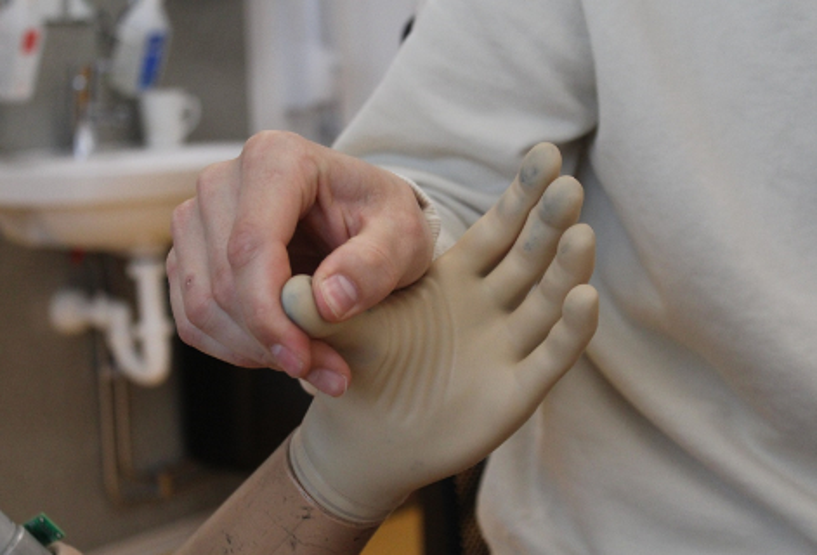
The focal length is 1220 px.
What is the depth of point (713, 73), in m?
0.689
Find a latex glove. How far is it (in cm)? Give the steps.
Pixel: (453, 349)
Edges: (318, 498), (581, 189)
Span in the image = sqrt((581 - 318)^2 + (498 - 189)^2) = 406 px
True span ≈ 21.2 cm
Distance from the camera = focal length * true span / span in the image = 1220 * 21.2 / 406 = 63.7 cm
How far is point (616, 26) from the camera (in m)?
0.694
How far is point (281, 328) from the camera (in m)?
0.549
